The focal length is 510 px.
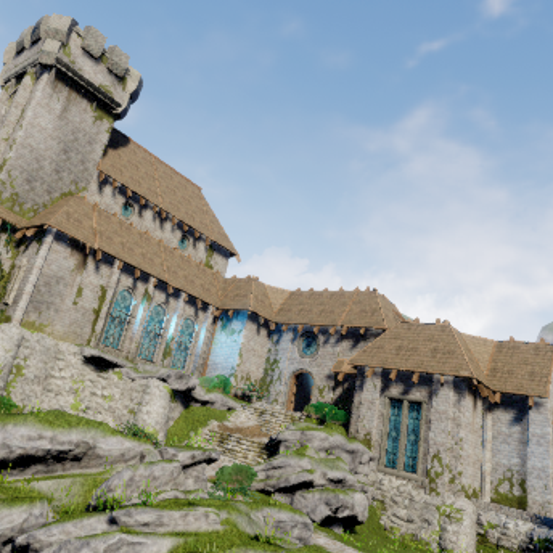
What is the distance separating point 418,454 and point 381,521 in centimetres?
367

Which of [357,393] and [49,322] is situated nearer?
[49,322]

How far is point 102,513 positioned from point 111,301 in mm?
18767

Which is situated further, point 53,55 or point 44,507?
point 53,55

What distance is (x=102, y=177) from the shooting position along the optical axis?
33702 mm

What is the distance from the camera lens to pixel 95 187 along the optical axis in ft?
111

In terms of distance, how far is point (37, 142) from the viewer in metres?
30.5

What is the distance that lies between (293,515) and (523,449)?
17.0 metres

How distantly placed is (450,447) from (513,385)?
5.12 m

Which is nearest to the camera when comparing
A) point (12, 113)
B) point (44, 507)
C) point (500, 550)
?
point (44, 507)

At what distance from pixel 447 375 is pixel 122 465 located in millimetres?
16992

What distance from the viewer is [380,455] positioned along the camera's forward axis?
94.9ft

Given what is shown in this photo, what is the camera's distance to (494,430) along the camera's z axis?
29322 mm

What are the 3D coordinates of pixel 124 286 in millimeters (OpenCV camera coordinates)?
(-9801, 595, 32286)

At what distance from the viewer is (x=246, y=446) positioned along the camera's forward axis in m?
28.1

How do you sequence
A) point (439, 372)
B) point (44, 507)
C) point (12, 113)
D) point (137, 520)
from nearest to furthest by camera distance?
point (137, 520), point (44, 507), point (439, 372), point (12, 113)

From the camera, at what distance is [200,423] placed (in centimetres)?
2990

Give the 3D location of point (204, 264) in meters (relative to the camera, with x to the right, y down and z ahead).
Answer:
(-6.12, -1.13, 42.60)

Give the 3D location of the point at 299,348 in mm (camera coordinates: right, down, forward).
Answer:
(1430, 4870, 37832)

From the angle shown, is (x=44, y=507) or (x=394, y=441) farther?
(x=394, y=441)

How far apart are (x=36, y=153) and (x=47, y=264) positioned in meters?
7.76

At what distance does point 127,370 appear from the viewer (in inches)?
1145

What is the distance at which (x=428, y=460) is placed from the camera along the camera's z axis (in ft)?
90.0
